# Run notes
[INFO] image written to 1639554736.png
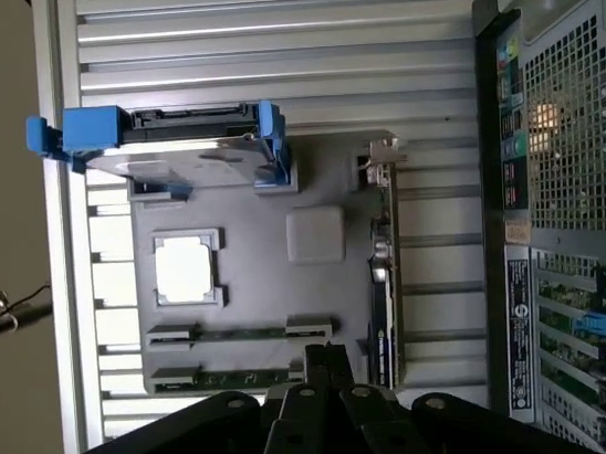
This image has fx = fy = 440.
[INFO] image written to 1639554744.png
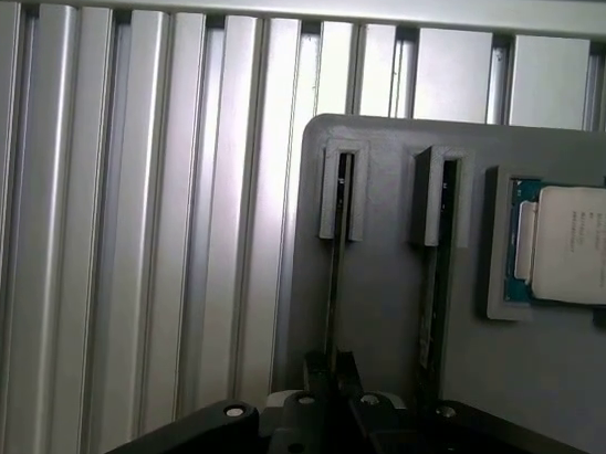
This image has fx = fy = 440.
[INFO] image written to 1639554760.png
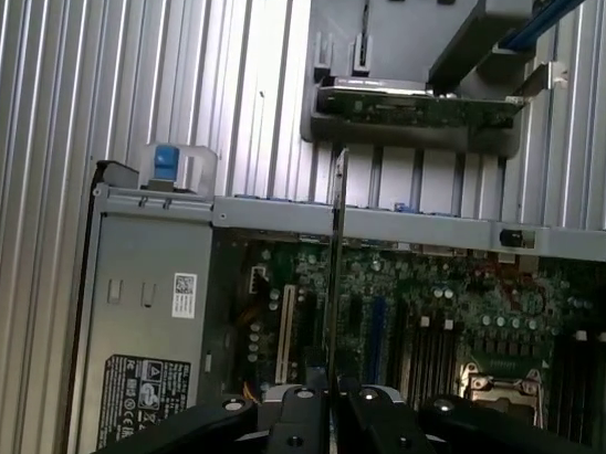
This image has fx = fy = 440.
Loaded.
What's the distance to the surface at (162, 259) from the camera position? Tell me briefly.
Looks like 0.248 metres.
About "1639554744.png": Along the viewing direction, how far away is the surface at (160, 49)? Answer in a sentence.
I'd say 0.183 metres.
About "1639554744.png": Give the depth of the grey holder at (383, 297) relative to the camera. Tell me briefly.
Close to 0.173 metres.
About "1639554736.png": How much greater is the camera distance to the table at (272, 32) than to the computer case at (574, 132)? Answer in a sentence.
The gap is 0.112 metres.
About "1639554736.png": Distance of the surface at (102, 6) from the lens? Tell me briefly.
0.360 metres, roughly.
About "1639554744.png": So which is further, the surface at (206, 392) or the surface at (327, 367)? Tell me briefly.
The surface at (206, 392), by depth.
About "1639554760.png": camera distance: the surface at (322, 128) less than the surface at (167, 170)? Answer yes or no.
no
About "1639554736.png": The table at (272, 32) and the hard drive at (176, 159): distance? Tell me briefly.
roughly 0.182 metres
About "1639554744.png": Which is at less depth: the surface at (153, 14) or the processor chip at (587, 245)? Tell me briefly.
Should be the processor chip at (587, 245).
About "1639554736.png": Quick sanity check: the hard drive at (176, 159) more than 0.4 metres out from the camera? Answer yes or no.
no
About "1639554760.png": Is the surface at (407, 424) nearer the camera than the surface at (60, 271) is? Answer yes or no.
yes
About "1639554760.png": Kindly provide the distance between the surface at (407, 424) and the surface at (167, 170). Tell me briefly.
Roughly 0.207 metres.
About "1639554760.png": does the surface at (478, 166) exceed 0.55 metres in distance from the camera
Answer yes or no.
no
